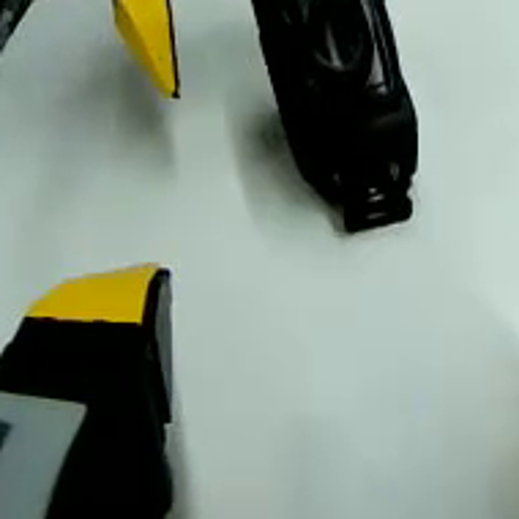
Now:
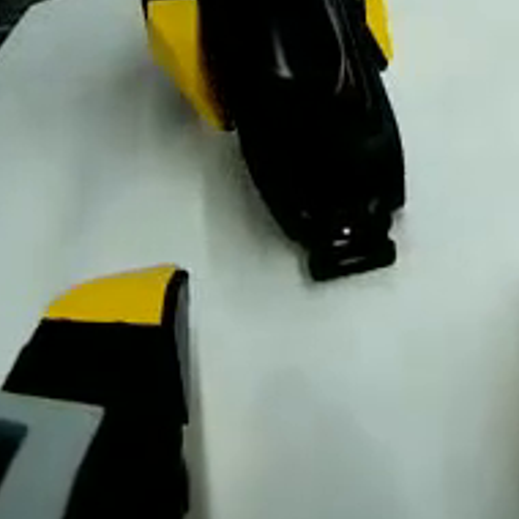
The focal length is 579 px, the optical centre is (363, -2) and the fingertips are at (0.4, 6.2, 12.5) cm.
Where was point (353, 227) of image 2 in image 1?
[380, 189]
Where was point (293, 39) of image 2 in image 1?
[342, 38]
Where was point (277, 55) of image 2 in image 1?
[330, 51]
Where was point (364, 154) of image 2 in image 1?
[377, 130]
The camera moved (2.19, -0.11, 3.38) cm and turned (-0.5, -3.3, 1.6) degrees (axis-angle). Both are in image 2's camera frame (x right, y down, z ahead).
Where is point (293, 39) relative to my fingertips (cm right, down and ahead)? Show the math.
Match in image 1: (342, 38)
Lens distortion: small
Corrected for the turn = (342, 38) rotated by (0.5, 3.3, -1.6) degrees = (376, 33)
Disparity in x = 376 - 293 = 83 px
Pixels from centre = 376 - 363 = 13 px
Depth = (focal length × move right - pixels from centre × move ahead) / disparity = (579 × 2.19 - 13 × 3.38) / 83 = (1268.01 - 43.94) / 83 = 1224.07 / 83 = 14.7 cm
Right of the camera = (x - centre x) × depth / focal length = (293 - 363) × 14.7 / 579 = -1.8 cm
Down from the camera = (y - centre y) × depth / focal length = (39 - (-2)) × 14.7 / 579 = 1.0 cm
From the fingertips = (right, down, depth) - fingertips = (-1.8, 1.0, 14.7) - (0.4, 6.2, 12.5) = (-2.2, -5.2, 2.2) cm
If I closed now, would that point be between the fingertips? no
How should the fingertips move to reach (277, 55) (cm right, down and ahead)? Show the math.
Match in image 1: (330, 51)
Lens distortion: small
Corrected for the turn = (330, 51) rotated by (0.5, 3.3, -1.6) degrees = (365, 46)
Disparity in x = 365 - 277 = 88 px
Pixels from centre = 365 - 363 = 2 px
Depth = (focal length × move right - pixels from centre × move ahead) / disparity = (579 × 2.19 - 2 × 3.38) / 88 = (1268.01 - 6.76) / 88 = 1261.25 / 88 = 14.3 cm
Right of the camera = (x - centre x) × depth / focal length = (277 - 363) × 14.3 / 579 = -2.1 cm
Down from the camera = (y - centre y) × depth / focal length = (55 - (-2)) × 14.3 / 579 = 1.4 cm
From the fingertips = (right, down, depth) - fingertips = (-2.1, 1.4, 14.3) - (0.4, 6.2, 12.5) = (-2.5, -4.8, 1.8) cm
If I closed now, would that point be between the fingertips? no
